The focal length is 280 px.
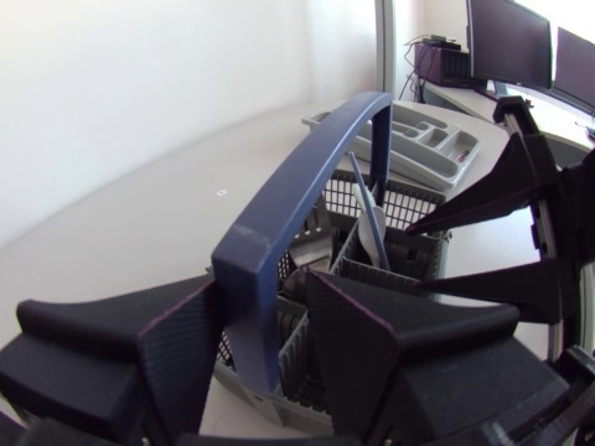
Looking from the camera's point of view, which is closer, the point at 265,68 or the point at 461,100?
the point at 265,68

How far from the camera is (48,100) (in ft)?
1.19

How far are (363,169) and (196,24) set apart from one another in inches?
21.41

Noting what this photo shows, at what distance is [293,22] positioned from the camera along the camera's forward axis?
0.76 meters

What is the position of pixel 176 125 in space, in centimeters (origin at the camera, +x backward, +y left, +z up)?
(-63.6, 30.5, 24.6)

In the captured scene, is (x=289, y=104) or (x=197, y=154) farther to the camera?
(x=289, y=104)

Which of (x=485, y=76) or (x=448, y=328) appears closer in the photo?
(x=448, y=328)

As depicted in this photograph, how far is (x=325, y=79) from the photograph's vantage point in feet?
3.27

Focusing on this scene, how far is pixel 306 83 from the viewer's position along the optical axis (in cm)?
93.1

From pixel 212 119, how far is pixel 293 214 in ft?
2.34

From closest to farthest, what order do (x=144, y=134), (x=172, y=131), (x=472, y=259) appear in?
1. (x=472, y=259)
2. (x=144, y=134)
3. (x=172, y=131)

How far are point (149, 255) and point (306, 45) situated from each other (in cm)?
87.3

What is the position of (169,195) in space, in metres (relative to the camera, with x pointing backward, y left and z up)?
(-0.489, 0.241, 0.051)

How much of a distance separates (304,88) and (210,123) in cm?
40.5

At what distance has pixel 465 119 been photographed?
30.15 inches

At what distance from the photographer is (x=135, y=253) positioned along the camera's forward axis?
0.37 metres

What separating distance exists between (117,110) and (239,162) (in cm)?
31.5

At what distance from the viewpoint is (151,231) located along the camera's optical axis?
1.337 feet

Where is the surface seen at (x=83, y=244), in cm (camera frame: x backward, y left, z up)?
(-38.0, 36.3, -4.5)

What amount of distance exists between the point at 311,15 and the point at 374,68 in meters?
0.56

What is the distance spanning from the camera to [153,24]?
0.46m

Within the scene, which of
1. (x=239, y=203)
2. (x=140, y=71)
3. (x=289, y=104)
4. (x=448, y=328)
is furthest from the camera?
(x=289, y=104)

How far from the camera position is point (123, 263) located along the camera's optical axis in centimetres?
35.0
